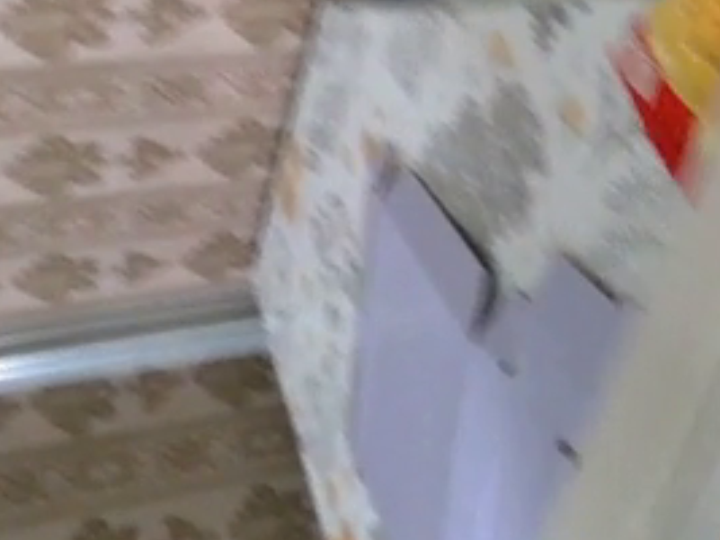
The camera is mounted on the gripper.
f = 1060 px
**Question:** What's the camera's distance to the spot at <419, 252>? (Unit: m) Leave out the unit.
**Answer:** 0.529

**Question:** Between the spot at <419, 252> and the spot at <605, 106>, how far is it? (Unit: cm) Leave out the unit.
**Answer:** 16.9

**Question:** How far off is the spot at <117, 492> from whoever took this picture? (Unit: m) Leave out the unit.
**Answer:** 0.855

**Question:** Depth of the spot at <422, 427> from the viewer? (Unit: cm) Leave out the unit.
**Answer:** 57.0

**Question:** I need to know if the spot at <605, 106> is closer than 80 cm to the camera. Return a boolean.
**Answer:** True

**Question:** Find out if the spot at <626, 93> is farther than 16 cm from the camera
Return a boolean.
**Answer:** True

